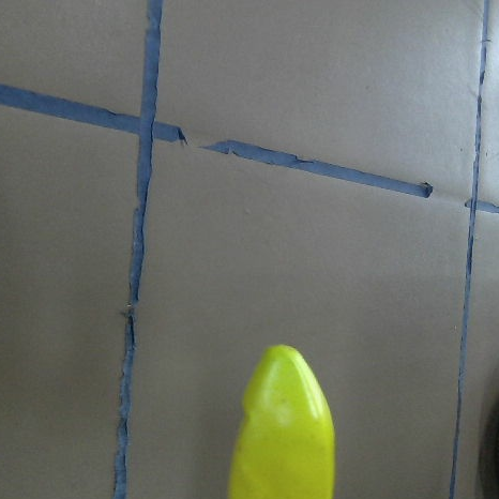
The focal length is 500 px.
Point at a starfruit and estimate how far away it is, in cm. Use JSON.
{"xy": [283, 460], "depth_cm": 22.3}
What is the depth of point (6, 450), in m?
0.252
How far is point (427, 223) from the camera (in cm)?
47.8
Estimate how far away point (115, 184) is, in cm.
28.0
